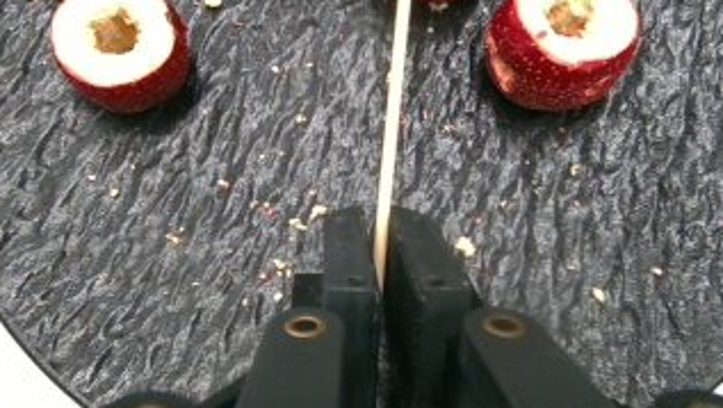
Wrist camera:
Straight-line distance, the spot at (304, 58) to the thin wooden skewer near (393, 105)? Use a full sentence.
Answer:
A straight line from the spot at (304, 58) to the thin wooden skewer near (393, 105) would be 1.0 inches long.
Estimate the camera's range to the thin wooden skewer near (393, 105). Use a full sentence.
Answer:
From the look of it, the thin wooden skewer near (393, 105) is 4.9 inches from the camera.
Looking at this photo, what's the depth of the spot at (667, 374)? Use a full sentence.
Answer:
The spot at (667, 374) lies at roughly 4.0 inches from the camera.
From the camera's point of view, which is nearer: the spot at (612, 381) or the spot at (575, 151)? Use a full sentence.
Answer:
Of the spot at (612, 381) and the spot at (575, 151), the one in front from the camera's view is the spot at (612, 381).
